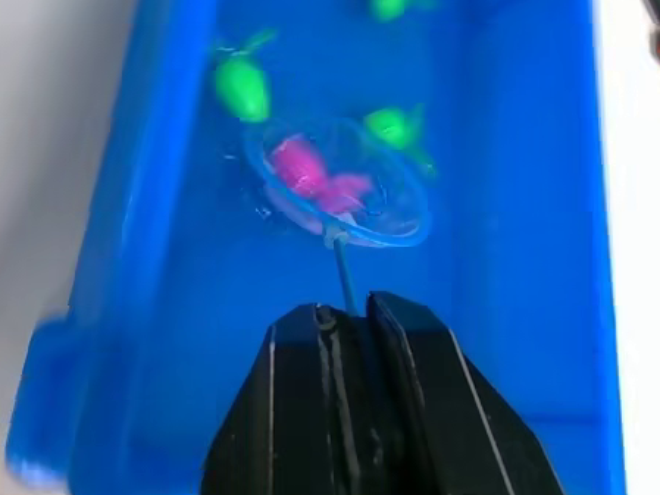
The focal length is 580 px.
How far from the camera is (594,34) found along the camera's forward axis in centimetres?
24.7

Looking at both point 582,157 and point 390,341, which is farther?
point 582,157

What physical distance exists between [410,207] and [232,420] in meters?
0.18

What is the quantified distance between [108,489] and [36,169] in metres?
0.10

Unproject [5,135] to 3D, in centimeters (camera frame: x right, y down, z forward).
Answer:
(-9.5, -3.3, 16.4)

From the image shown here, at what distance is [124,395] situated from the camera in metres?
0.11

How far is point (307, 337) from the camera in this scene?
7.3 centimetres

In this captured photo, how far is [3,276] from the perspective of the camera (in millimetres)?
153

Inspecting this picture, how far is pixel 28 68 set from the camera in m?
0.17

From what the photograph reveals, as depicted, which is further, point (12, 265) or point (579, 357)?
point (579, 357)

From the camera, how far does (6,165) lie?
0.533ft

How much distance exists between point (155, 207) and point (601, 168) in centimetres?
18.1

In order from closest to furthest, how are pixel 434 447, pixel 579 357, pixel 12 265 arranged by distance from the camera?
1. pixel 434 447
2. pixel 12 265
3. pixel 579 357

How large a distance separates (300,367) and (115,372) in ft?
0.20

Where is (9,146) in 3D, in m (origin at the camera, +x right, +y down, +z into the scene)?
(-0.093, -0.030, 0.164)

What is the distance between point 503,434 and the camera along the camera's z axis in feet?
0.20

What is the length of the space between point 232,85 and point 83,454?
0.13 m

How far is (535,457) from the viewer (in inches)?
2.41

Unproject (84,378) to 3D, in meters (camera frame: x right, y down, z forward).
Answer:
(-0.050, 0.026, 0.113)

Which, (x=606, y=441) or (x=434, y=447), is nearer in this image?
(x=434, y=447)

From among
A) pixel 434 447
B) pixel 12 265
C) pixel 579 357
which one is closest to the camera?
pixel 434 447

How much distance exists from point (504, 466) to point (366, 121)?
0.630ft

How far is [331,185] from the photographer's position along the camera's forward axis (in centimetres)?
20.8
